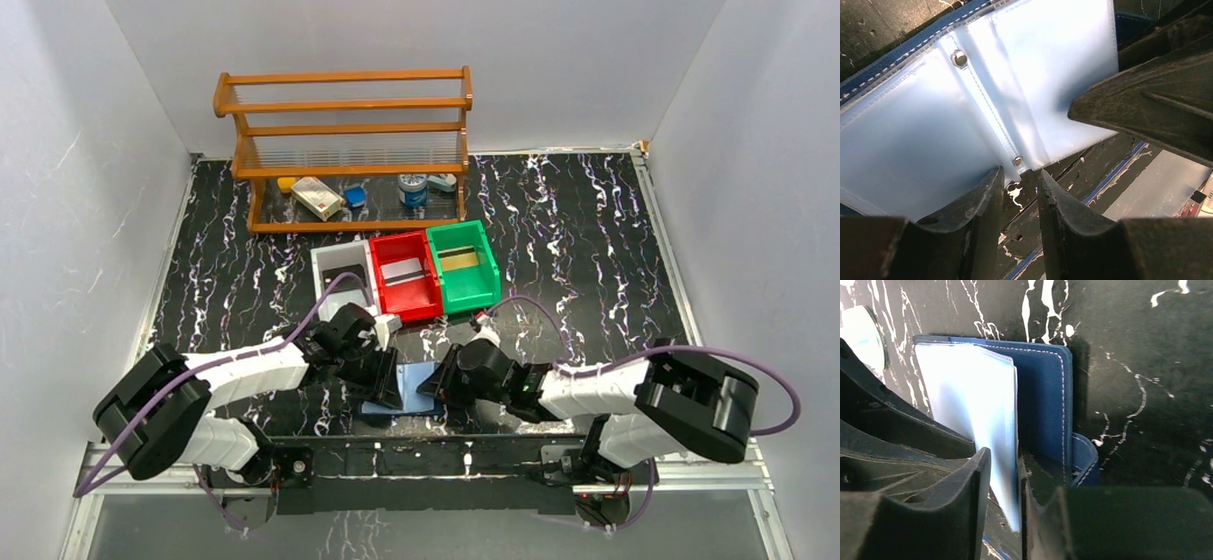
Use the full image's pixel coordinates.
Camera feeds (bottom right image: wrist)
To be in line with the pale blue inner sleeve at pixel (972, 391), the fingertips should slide 0.8 inches left.
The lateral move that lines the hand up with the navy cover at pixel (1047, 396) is 1.0 inches right.
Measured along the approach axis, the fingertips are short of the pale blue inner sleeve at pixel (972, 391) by 1.8 inches.
